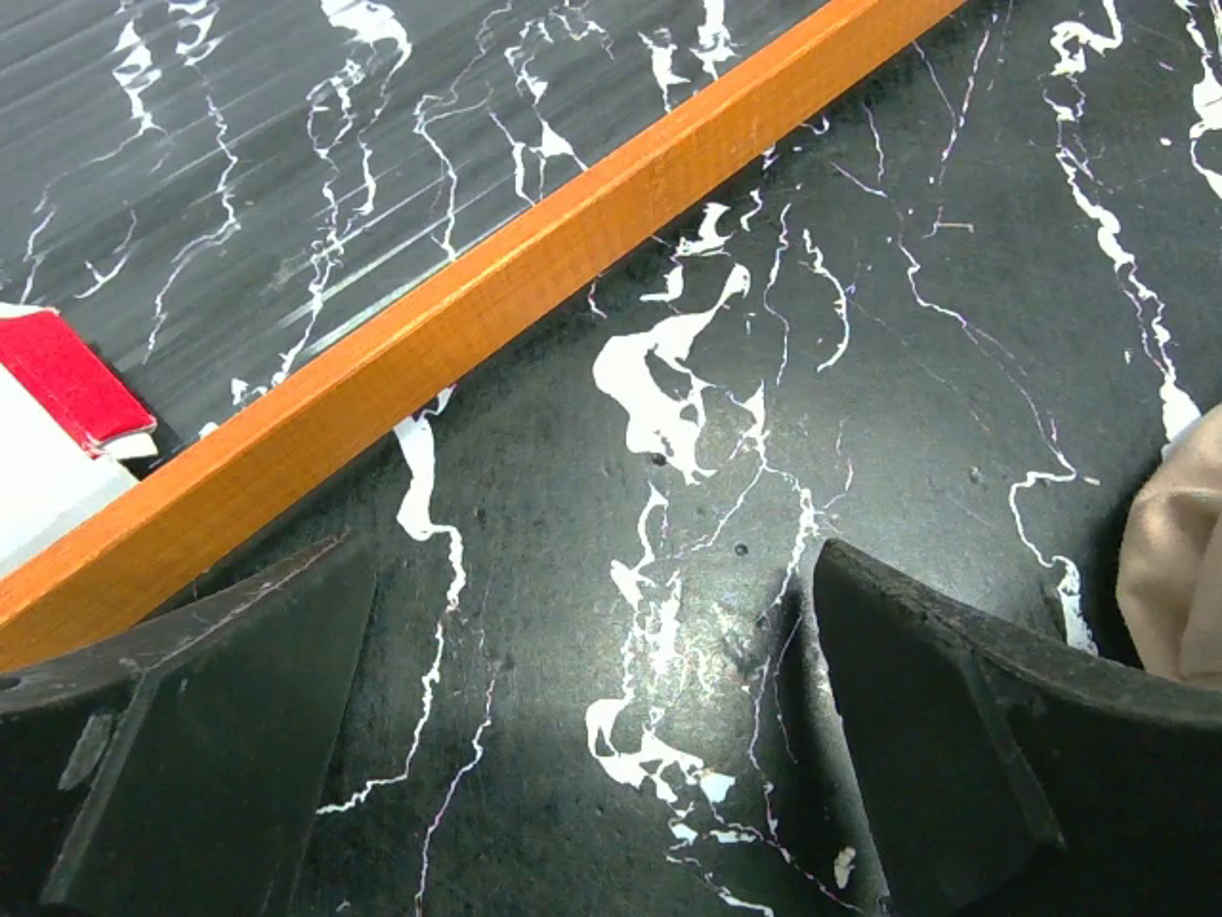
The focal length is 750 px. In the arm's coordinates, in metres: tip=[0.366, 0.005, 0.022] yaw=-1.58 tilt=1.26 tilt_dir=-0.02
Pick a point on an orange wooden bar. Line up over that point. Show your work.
Orange wooden bar: at (478, 306)
Going straight down, the gripper lands at: (586, 569)
Offset right in the picture ≈ -0.023 m
Offset up in the picture ≈ 0.047 m
Picture right, in the arm's axes = (cos(yaw), sin(yaw)) = (cos(-1.58), sin(-1.58)) = (-0.009, -1.000)
Picture up, in the arm's axes = (-sin(yaw), cos(yaw)) = (1.000, -0.009)
Move = offset right · picture right + offset up · picture up = -0.023 · (-0.009, -1.000) + 0.047 · (1.000, -0.009) = (0.047, 0.023) m
New position = tip + move = (0.366, 0.005) + (0.047, 0.023) = (0.413, 0.028) m
Length of the move = √(0.047² + 0.023²) = 0.052 m
Already lined up (within 0.02 m)? 0.052 ≥ 0.02, so no
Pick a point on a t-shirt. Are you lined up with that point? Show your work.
T-shirt: at (1180, 554)
Going straight down, the gripper lands at: (586, 569)
Offset right in the picture ≈ 0.117 m
Offset up in the picture ≈ 0.000 m
Picture right, in the arm's axes = (cos(yaw), sin(yaw)) = (cos(-1.58), sin(-1.58)) = (-0.009, -1.000)
Picture up, in the arm's axes = (-sin(yaw), cos(yaw)) = (1.000, -0.009)
Move = offset right · picture right + offset up · picture up = 0.117 · (-0.009, -1.000) + 0.000 · (1.000, -0.009) = (-0.001, -0.117) m
New position = tip + move = (0.366, 0.005) + (-0.001, -0.117) = (0.365, -0.112) m
Length of the move = √((-0.001)² + (-0.117)²) = 0.117 m
Lined up (within 0.02 m)? 0.117 ≥ 0.02, so no
